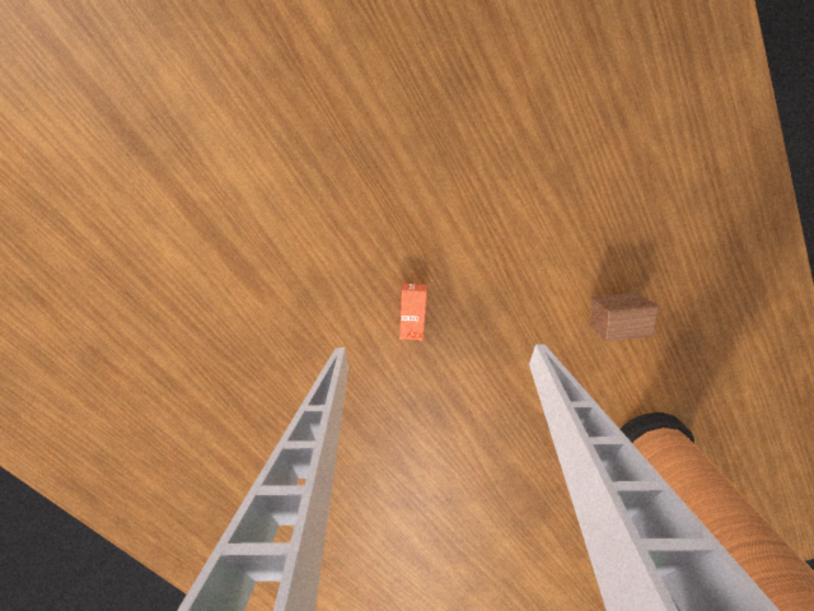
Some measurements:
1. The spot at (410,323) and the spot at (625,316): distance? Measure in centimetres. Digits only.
22.3
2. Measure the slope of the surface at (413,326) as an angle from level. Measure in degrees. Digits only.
0
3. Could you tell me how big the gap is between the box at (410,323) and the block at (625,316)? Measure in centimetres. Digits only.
18.6
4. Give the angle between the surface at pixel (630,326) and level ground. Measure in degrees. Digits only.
0
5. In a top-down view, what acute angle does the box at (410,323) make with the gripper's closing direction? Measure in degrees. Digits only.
86
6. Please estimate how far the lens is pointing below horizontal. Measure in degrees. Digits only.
67
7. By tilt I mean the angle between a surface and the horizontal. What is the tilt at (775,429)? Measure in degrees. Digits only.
0
